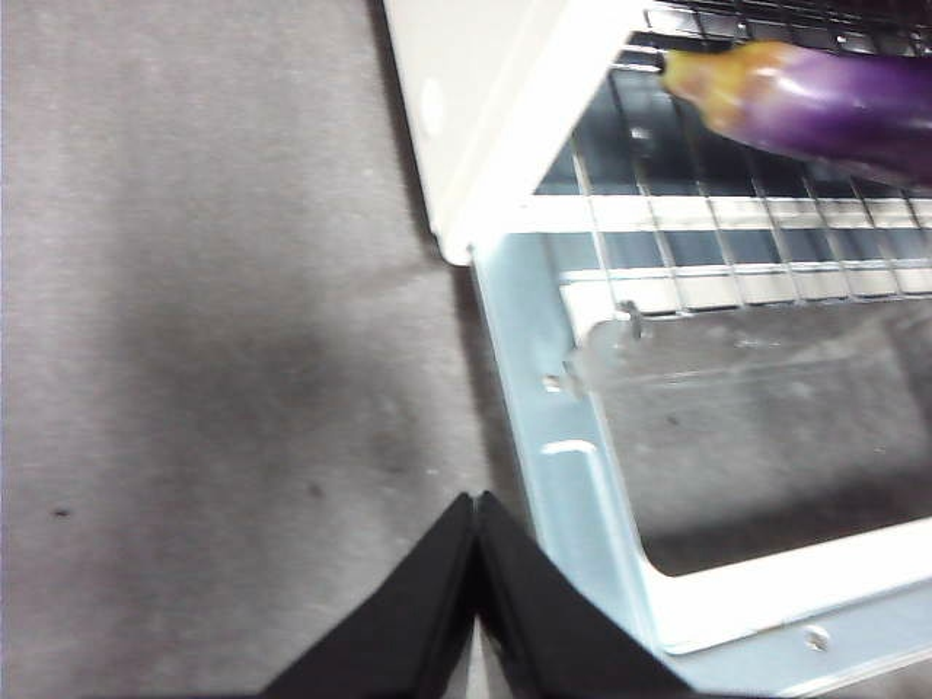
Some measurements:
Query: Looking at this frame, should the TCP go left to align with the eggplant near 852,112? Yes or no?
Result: No
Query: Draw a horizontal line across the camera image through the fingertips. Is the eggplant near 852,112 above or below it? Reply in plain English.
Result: The eggplant near 852,112 appears above the fingertips in the camera image.
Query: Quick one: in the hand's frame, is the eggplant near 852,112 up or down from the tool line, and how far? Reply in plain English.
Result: The up/down offset of the eggplant near 852,112 from the tool axis, in the tool frame, is 6.7 cm up.
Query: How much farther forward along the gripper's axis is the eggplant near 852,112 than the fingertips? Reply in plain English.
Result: Measured along the approach axis, the fingertips are short of the eggplant near 852,112 by 14.8 cm.
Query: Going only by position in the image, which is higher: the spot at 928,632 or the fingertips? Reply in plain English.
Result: In the image, the fingertips appear higher than the spot at 928,632.
